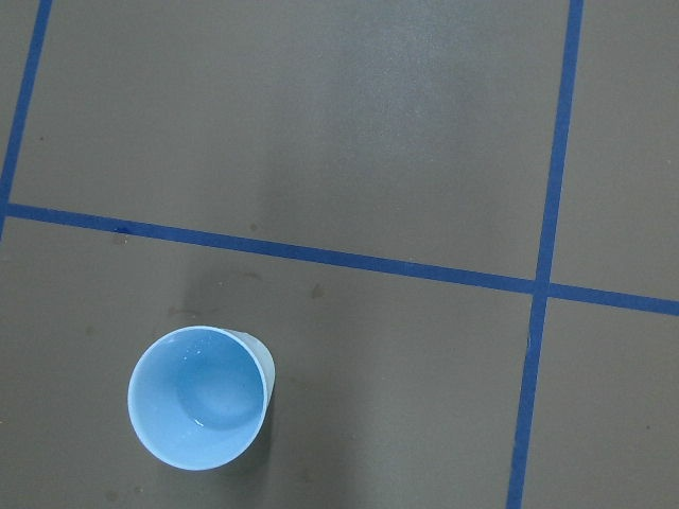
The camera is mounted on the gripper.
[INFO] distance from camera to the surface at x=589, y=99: 35 cm
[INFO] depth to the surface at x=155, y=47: 37 cm
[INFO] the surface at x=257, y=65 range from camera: 36 cm
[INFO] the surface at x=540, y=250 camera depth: 34 cm
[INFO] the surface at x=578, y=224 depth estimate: 34 cm
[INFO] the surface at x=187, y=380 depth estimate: 33 cm
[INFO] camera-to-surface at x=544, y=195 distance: 35 cm
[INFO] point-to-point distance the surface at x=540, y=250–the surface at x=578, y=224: 3 cm
